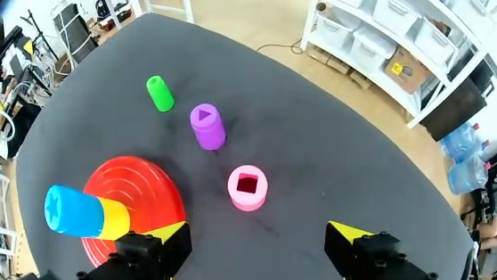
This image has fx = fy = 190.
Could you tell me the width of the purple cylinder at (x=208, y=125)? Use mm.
33 mm
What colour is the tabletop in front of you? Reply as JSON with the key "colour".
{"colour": "dark grey"}
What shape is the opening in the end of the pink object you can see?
The opening in the pink object is square.
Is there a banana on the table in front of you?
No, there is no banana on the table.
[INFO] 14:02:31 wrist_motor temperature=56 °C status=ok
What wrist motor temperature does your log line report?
56 °C
